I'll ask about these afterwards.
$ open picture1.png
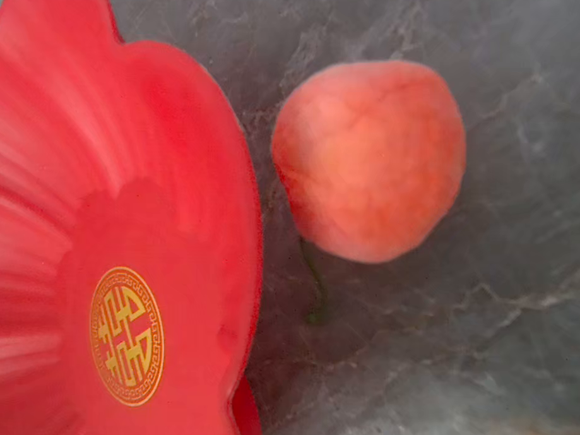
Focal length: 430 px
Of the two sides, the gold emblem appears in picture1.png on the left.
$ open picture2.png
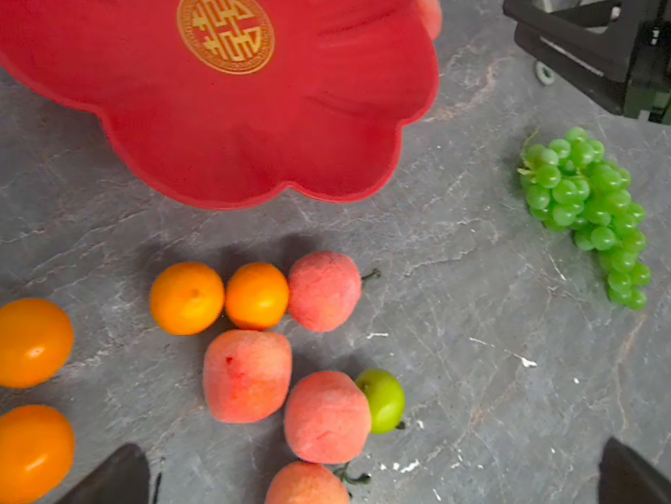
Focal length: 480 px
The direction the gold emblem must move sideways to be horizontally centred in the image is right.
